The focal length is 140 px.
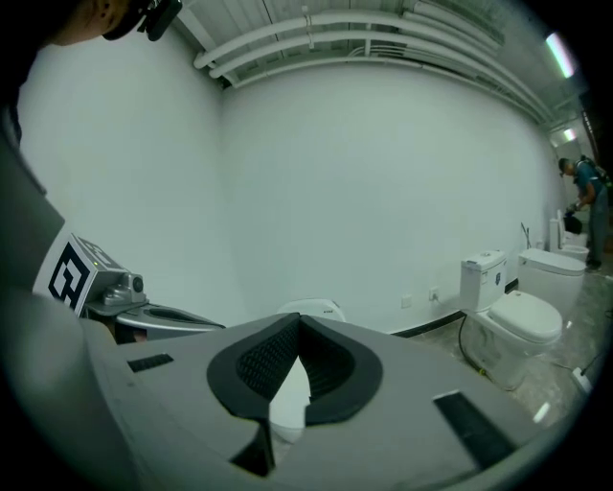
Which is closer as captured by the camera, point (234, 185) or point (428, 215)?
point (428, 215)

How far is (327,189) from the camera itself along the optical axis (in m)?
0.915

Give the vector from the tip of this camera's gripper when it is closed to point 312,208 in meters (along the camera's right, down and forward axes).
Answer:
(0.061, -0.294, 0.835)

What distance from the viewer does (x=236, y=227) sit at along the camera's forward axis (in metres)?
1.051

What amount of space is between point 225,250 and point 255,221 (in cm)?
31.6

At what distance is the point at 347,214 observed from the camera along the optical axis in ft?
2.973

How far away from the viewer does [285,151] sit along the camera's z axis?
37.00 inches

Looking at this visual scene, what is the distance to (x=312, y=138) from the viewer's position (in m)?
0.899

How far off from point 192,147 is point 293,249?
103.2 cm

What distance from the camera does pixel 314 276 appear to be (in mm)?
973

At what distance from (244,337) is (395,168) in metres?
1.145

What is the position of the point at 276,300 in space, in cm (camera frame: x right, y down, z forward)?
(-21.1, 41.6, 103.5)

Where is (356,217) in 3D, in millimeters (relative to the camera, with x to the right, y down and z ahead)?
(337, -179, 897)

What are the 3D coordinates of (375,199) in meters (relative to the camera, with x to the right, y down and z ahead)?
(0.464, -0.293, 0.866)

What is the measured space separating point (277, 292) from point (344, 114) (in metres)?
1.415

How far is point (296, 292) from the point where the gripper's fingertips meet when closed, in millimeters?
944

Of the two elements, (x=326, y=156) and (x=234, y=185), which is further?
(x=234, y=185)

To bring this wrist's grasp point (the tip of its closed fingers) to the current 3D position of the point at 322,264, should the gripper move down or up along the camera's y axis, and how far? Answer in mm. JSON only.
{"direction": "down", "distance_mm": 75}

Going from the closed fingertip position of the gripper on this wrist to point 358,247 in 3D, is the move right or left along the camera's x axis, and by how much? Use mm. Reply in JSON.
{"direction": "right", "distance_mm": 359}

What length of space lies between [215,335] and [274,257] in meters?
0.962

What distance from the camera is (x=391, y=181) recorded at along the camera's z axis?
0.837 meters

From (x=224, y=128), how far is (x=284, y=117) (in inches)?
23.12

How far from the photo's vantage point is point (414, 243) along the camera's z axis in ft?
2.753

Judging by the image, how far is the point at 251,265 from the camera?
1.049 meters
